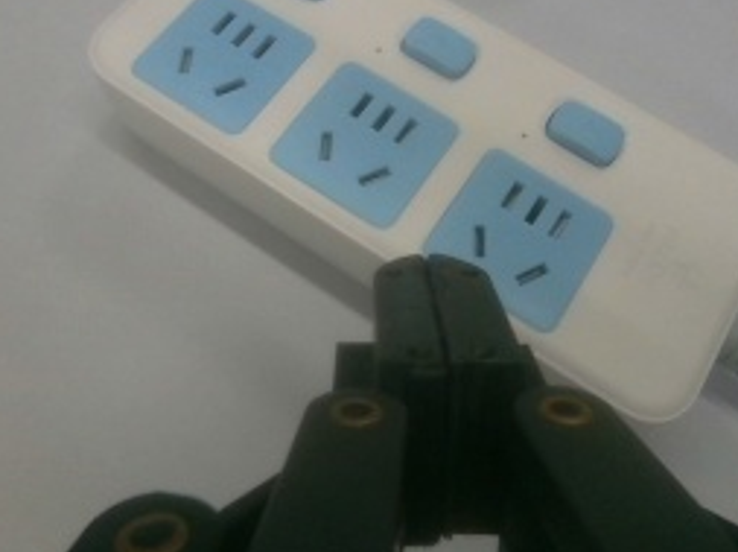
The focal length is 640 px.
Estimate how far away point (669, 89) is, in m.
0.196
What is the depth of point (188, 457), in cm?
15.3
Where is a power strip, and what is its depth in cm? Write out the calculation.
Pixel: (369, 112)
Edge pixels: (360, 280), (499, 30)
Size in the image = √((499 − 360)² + (280 − 30)²) = 286 px
Physical size ≈ 7.3 cm
Distance from the camera = focal length × physical size ÷ size in the image = 640 × 7.3 ÷ 286 = 16.3 cm
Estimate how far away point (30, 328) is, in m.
0.161
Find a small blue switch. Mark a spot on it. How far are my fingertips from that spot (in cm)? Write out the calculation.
Where the fingertips would meet: pixel (419, 302), depth ≈ 11.2 cm
Small blue switch: pixel (436, 45), depth ≈ 15.7 cm
Forward = object depth − fingertip depth = 15.7 − 11.2 = 4.5 cm
Right of the fingertips ≈ 0.8 cm
Down from the fingertips ≈ -6.1 cm
Distance = √(forward² + right² + down²) = √(4.5² + 0.8² + (-6.1)²) = 7.6 cm
